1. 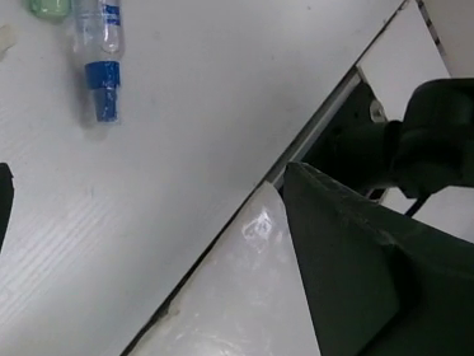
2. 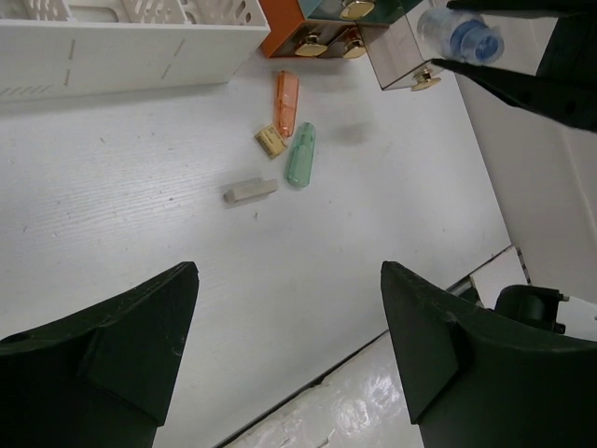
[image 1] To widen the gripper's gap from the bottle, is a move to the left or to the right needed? right
